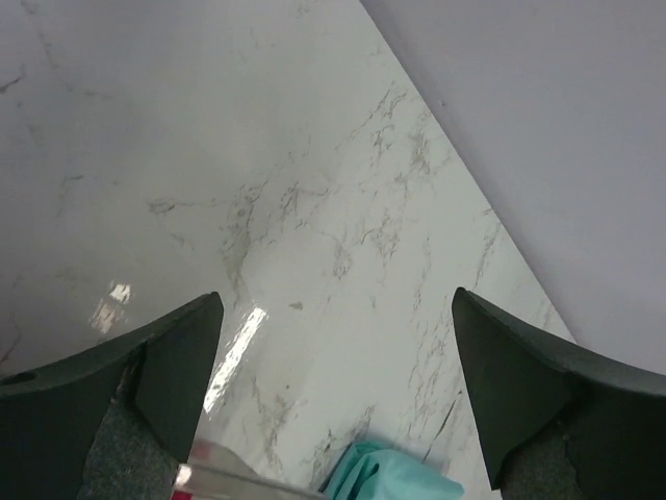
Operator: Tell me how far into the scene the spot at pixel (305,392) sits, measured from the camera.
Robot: 11.8 in
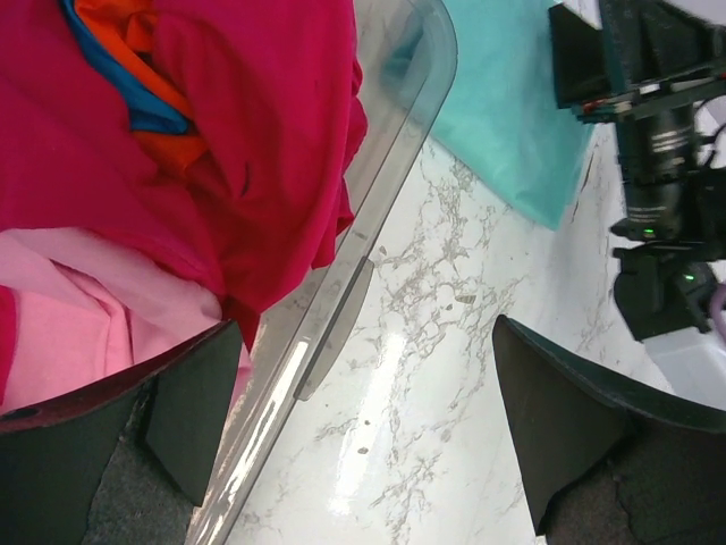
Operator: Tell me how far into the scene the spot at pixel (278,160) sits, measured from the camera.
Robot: 8.5 in
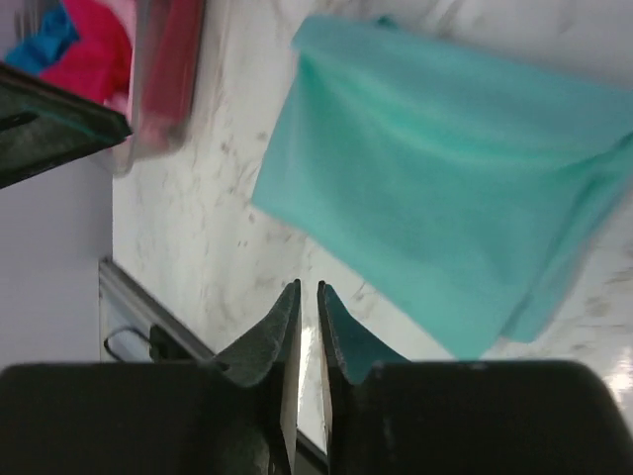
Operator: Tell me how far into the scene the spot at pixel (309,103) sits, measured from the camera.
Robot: 12.2 in
